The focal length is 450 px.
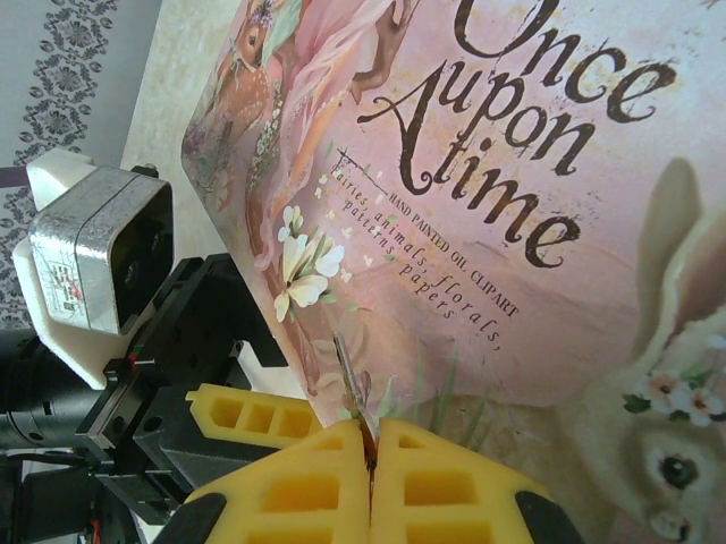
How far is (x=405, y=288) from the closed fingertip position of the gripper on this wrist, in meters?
0.035

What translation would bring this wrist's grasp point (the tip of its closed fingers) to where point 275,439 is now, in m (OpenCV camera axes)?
(-0.027, 0.014, 0.041)

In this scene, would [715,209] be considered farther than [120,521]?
No

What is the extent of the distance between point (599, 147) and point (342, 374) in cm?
7.5

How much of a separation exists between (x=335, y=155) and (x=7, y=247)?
2.218 ft

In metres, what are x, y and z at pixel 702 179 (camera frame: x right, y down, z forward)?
(0.050, -0.014, 0.065)

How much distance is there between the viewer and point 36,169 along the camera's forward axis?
13.3cm

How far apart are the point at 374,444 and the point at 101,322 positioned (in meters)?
0.099

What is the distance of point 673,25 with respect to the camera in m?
0.071

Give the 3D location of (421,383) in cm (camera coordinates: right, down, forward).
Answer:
(1.3, 2.3, 9.6)

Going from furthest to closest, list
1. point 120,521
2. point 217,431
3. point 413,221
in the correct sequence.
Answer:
point 120,521, point 217,431, point 413,221

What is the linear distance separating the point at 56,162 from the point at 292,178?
0.073 m

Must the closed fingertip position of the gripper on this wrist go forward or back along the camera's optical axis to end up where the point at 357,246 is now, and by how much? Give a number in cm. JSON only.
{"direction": "forward", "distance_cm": 2.4}

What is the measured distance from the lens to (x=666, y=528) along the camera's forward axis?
0.062 m

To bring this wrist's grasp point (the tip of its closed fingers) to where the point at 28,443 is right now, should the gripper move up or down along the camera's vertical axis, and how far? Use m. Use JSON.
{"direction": "down", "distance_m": 0.036}

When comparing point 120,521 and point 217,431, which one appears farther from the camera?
point 120,521

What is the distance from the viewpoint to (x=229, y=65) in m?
0.185

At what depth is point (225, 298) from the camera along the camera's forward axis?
0.667ft

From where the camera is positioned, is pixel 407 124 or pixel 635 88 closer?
pixel 635 88

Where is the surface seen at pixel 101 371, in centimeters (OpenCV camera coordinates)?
(-9.5, 3.4, 16.0)

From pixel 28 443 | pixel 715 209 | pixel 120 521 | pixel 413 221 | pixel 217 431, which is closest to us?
pixel 715 209

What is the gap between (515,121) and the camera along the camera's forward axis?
0.089m

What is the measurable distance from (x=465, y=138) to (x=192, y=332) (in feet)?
0.448

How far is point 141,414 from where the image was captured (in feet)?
0.529

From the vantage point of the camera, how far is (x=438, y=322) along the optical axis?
0.314ft

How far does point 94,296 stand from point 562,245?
0.408ft

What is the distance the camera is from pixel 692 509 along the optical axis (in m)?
0.061
